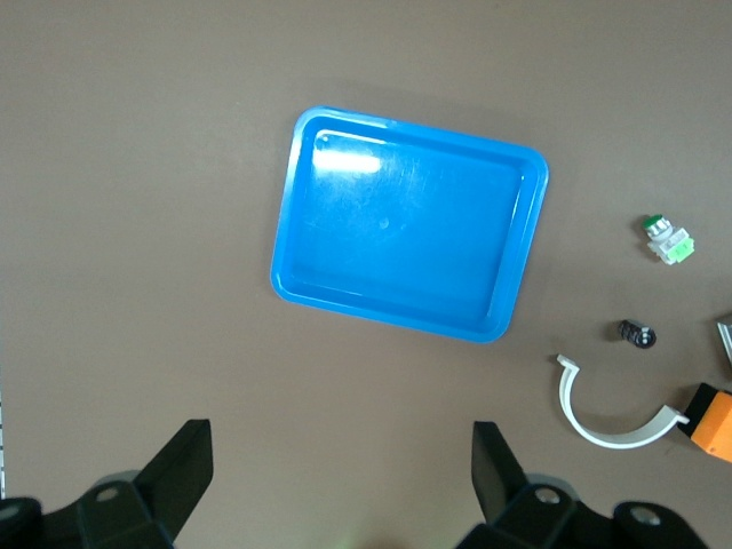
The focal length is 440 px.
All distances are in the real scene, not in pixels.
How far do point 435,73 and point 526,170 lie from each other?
0.174 meters

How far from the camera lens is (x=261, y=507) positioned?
0.714 m

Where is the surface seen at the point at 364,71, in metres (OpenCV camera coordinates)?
(-0.007, -0.274, 0.581)

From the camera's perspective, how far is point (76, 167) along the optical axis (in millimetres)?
632

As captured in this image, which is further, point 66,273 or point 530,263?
point 66,273

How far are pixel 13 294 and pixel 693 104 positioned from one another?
39.30 inches

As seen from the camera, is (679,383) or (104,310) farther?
(104,310)

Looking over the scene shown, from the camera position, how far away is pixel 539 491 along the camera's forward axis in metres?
0.108

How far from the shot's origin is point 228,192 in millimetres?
623

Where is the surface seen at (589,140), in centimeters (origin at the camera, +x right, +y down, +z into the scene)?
(28.8, -18.2, 57.6)

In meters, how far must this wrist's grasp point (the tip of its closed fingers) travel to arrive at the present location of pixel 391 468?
0.570

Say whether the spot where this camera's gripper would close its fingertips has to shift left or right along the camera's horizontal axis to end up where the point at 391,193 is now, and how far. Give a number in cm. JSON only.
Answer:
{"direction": "right", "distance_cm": 4.0}

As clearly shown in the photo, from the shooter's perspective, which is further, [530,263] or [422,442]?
[422,442]

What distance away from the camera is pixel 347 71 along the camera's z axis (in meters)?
0.582

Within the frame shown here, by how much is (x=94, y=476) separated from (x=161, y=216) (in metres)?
0.453

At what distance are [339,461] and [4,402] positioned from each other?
550mm

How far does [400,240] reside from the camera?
618mm

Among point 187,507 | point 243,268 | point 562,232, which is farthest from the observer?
point 243,268

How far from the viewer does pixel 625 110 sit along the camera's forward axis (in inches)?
22.30

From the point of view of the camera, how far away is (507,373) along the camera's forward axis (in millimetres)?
642

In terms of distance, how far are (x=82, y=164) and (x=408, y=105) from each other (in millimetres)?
470

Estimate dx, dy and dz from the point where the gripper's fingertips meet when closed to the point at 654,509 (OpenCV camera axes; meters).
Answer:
(0.073, -0.011, -0.067)

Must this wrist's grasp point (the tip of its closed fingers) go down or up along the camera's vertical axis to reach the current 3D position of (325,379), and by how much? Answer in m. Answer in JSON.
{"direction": "down", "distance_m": 0.087}

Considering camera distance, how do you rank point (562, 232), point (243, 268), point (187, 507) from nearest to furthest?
point (187, 507) → point (562, 232) → point (243, 268)

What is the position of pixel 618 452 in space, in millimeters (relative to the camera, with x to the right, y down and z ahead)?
(369, 257, 653)

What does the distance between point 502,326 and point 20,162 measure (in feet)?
2.384

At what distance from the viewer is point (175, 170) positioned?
0.623 m
